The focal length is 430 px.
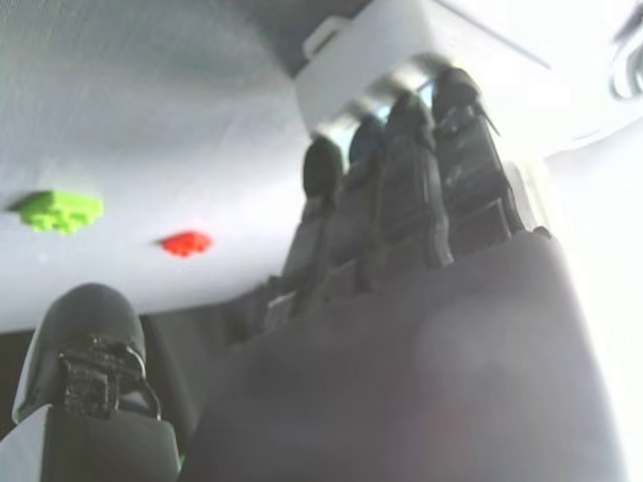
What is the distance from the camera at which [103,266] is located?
0.39 meters

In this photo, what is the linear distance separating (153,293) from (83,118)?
0.42 metres

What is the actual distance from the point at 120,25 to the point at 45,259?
264mm

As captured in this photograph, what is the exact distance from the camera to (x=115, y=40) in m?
0.14

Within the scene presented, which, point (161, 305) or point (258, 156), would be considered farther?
point (161, 305)

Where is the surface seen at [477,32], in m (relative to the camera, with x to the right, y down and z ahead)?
(0.066, -0.088, 0.177)

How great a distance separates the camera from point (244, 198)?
318mm

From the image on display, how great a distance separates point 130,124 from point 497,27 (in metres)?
0.17

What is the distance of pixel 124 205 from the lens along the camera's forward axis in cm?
27.5

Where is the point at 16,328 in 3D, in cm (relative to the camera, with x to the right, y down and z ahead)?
(-39.6, 11.3, 55.6)

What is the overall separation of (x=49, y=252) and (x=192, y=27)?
0.25m

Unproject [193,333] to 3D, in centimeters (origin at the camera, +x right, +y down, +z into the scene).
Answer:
(-21.8, 15.7, 73.5)

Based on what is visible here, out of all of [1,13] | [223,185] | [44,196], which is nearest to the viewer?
[1,13]

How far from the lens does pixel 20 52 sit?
0.445 ft

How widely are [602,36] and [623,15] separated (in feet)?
0.05

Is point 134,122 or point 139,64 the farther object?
point 134,122

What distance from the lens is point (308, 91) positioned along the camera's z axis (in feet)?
0.58

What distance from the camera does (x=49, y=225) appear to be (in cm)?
24.5

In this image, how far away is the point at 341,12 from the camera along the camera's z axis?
6.17 inches

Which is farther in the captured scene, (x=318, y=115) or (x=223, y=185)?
(x=223, y=185)

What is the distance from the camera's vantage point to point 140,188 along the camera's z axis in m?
0.26

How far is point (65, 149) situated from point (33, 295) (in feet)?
0.98

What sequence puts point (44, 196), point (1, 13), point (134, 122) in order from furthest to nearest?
point (44, 196) > point (134, 122) > point (1, 13)
